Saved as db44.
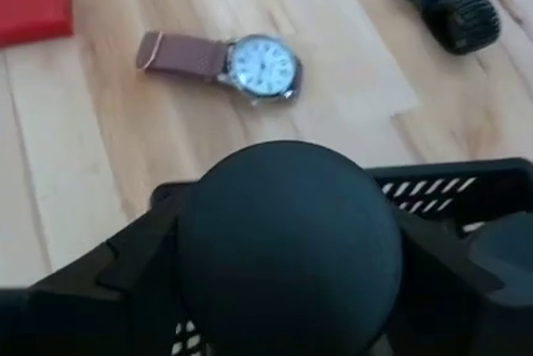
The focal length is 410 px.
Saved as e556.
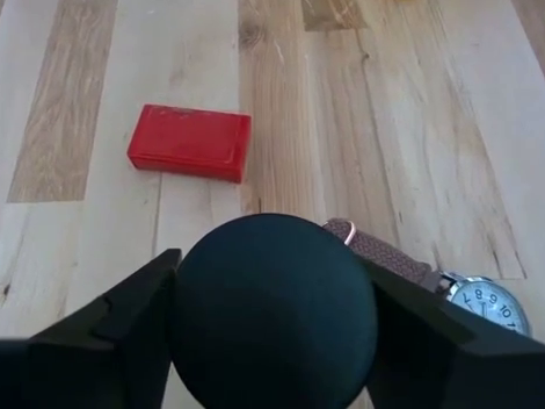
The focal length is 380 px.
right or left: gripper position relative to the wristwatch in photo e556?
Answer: left
